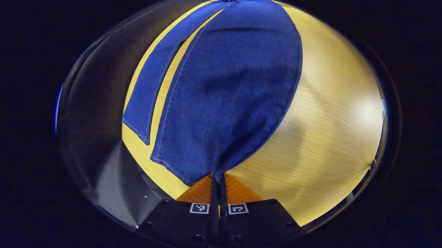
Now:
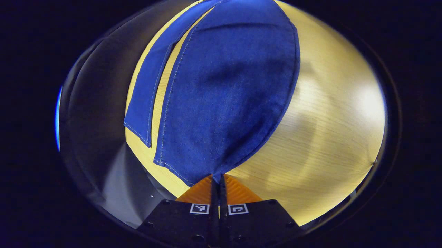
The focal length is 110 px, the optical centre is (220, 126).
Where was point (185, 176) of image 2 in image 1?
[183, 174]
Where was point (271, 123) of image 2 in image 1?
[274, 122]
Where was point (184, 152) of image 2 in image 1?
[185, 148]
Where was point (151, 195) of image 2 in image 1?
[145, 195]
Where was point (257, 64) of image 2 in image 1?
[264, 65]
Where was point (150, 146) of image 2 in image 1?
[147, 143]
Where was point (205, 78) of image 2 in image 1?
[213, 75]
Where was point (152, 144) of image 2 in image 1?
[150, 142]
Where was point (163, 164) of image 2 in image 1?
[160, 162]
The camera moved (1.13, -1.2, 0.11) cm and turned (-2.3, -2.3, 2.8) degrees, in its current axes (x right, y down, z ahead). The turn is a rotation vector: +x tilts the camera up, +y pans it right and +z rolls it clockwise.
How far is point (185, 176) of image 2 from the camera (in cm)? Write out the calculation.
Same point in image 1: (183, 174)
Lens distortion: too large to triangulate
Estimated depth ≈ 17.3 cm
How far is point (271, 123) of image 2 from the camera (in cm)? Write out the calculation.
Same point in image 1: (274, 122)
Lens distortion: too large to triangulate
Estimated depth ≈ 10.1 cm
